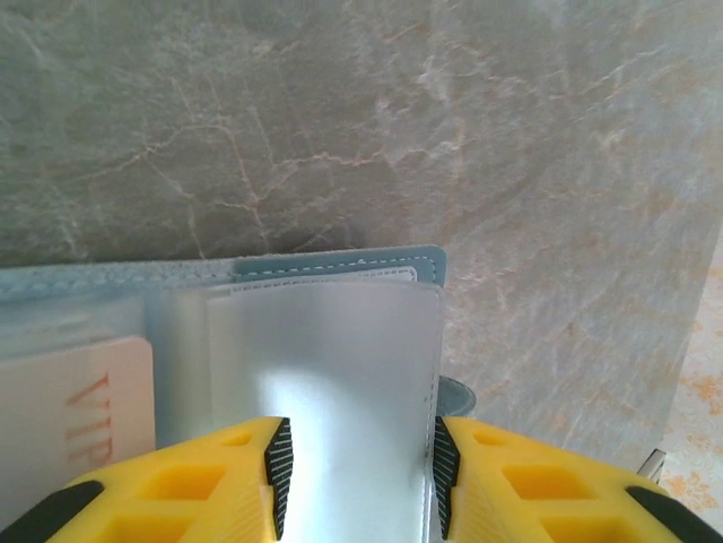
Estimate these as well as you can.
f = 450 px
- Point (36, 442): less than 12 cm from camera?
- yes
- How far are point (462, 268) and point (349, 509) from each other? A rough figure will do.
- 9 cm
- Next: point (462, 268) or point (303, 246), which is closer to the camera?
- point (303, 246)
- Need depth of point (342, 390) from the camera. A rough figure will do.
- 11 cm
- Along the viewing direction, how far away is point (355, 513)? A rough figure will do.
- 12 cm
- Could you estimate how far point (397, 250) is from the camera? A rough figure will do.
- 11 cm
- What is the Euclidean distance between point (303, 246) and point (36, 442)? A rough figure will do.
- 6 cm
